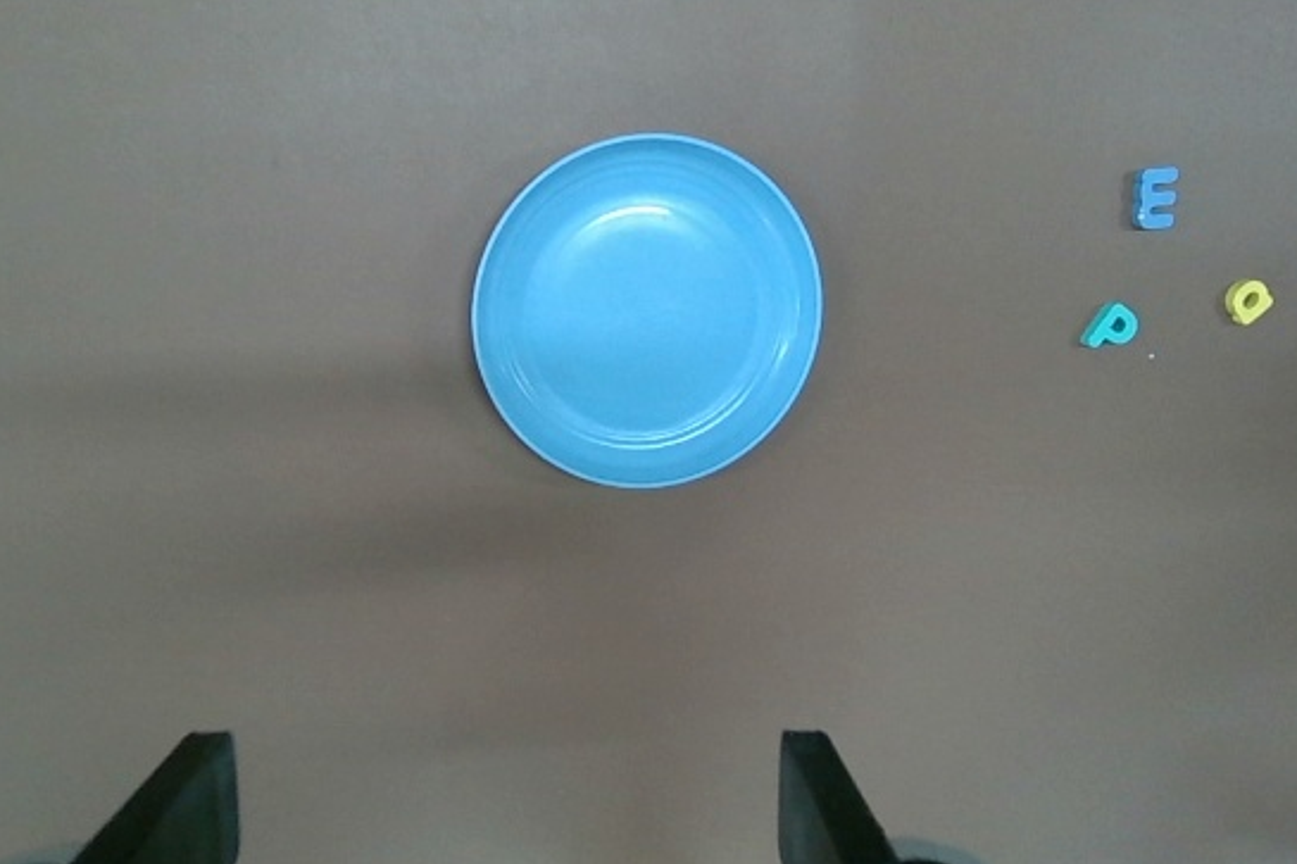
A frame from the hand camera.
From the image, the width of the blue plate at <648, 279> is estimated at 19.7 centimeters.
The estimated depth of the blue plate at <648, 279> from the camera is 52.6 centimeters.
